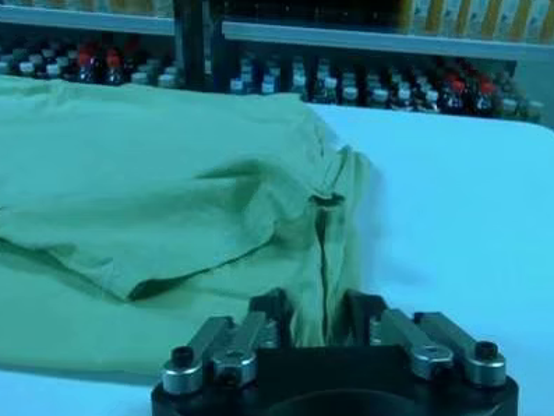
Q: Measure the straight-line distance from the point at <479, 21> to the point at <348, 62>. In m, please. Reply in plain English.
A: The point at <479, 21> and the point at <348, 62> sit about 0.44m from each other.
Q: Please tell me the depth of the point at <373, 41> as seen from the camera. In m, please. Reply in plain English.
A: From where the picture was taken, the point at <373, 41> is about 1.27m away.
Q: Guess how far the point at <274, 56> is from the lens. In m, please. Reply in plain English.
A: The distance between the camera and the point at <274, 56> comes out to 1.46m.
